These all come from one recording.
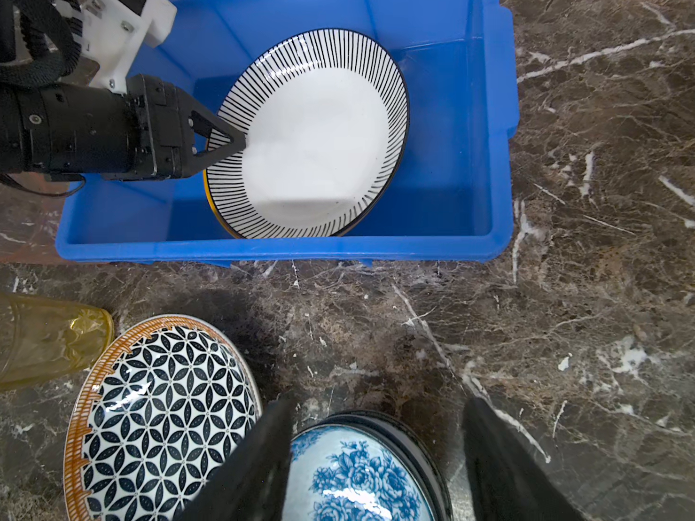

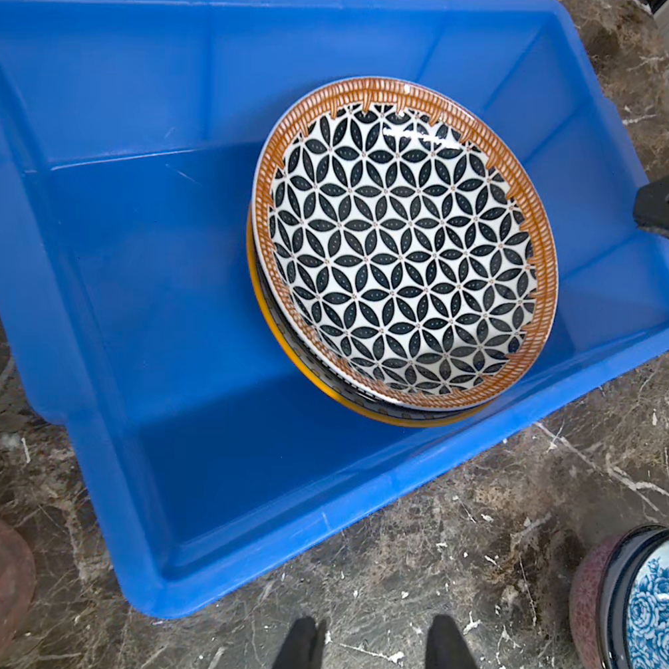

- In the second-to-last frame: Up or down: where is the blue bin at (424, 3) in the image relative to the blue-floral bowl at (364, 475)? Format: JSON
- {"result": "up"}
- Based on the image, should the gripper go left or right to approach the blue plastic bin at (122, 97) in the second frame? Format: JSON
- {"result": "left"}
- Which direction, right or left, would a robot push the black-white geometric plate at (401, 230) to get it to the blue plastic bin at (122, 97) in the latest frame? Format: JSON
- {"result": "left"}
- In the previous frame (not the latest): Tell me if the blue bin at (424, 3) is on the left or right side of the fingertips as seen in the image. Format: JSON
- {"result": "right"}
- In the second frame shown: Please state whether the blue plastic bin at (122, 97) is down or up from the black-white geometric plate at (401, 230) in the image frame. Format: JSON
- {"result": "up"}
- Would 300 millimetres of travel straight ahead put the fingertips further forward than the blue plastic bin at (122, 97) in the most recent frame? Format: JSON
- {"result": true}
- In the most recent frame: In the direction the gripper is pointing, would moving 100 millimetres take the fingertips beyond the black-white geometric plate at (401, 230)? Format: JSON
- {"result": false}
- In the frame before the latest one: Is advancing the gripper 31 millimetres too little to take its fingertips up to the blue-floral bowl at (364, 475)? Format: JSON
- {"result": true}
